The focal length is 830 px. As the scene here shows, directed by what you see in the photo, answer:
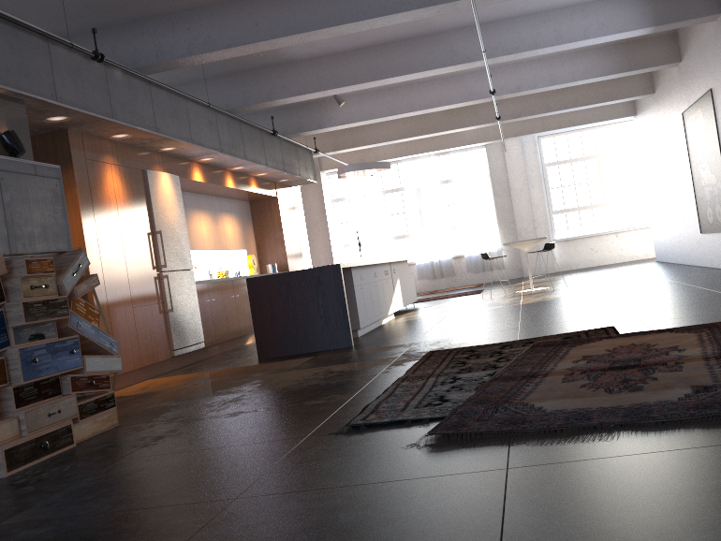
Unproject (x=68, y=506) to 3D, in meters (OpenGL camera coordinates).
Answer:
(-1.29, -1.05, -3.72)

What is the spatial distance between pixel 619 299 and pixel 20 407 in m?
7.27

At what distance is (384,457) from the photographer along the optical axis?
12.1 ft

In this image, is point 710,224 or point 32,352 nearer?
point 32,352

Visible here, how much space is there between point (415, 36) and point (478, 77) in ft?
9.99

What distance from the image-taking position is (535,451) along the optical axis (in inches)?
132

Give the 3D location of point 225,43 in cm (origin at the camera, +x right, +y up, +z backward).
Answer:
(-148, 248, -910)

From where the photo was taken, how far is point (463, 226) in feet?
74.7

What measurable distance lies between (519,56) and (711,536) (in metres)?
10.1

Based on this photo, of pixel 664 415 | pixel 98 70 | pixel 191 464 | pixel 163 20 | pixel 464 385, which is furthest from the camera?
pixel 163 20

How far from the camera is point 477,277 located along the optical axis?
22.8 meters

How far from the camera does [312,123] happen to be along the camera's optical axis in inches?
587

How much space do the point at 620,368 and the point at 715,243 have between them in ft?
30.7

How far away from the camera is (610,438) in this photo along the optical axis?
11.1 feet

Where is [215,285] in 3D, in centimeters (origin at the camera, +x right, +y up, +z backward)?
(-203, -20, -1173)

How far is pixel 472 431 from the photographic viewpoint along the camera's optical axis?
3.79 metres

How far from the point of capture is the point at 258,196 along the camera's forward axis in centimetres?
1476

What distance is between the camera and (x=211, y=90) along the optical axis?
480 inches

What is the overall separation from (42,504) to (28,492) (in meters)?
0.38

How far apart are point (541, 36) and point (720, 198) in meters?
3.83

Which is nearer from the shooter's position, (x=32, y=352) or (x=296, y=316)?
(x=32, y=352)

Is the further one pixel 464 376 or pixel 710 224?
pixel 710 224

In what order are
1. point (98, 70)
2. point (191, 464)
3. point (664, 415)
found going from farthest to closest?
1. point (98, 70)
2. point (191, 464)
3. point (664, 415)
